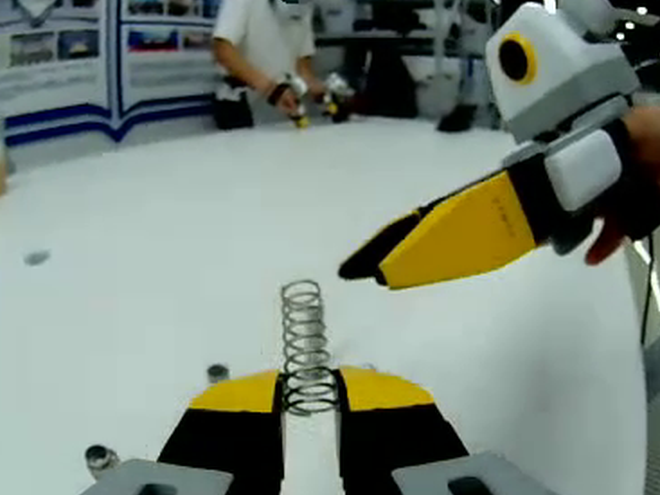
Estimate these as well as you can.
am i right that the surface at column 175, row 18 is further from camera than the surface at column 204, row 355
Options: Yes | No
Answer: Yes
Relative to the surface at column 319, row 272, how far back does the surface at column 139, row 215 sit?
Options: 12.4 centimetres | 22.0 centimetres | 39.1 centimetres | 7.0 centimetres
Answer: 12.4 centimetres
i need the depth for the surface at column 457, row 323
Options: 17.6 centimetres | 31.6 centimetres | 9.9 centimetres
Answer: 31.6 centimetres
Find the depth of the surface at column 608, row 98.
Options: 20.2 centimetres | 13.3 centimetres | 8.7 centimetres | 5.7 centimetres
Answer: 13.3 centimetres
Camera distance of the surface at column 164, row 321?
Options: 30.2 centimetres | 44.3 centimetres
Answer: 30.2 centimetres
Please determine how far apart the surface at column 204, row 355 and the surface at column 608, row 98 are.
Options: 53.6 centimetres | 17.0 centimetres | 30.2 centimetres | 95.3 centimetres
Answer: 30.2 centimetres
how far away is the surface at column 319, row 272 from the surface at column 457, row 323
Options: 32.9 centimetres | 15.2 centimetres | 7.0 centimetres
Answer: 15.2 centimetres
